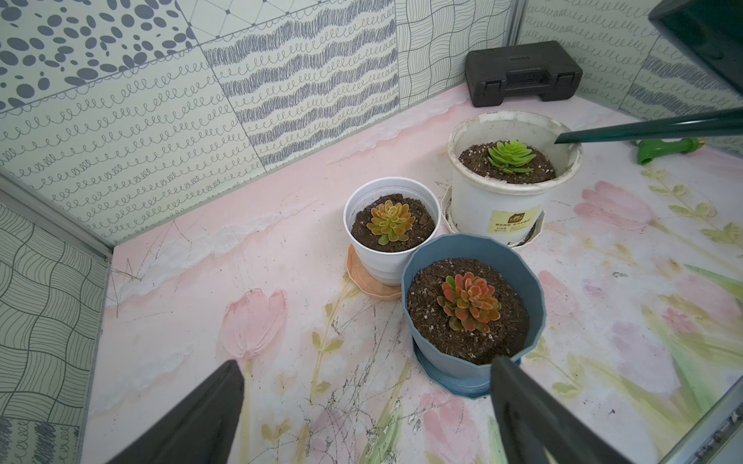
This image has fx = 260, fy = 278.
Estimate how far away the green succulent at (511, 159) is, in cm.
37.8
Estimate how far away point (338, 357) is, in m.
0.366
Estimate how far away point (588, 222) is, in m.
0.433
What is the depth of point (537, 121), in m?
0.391
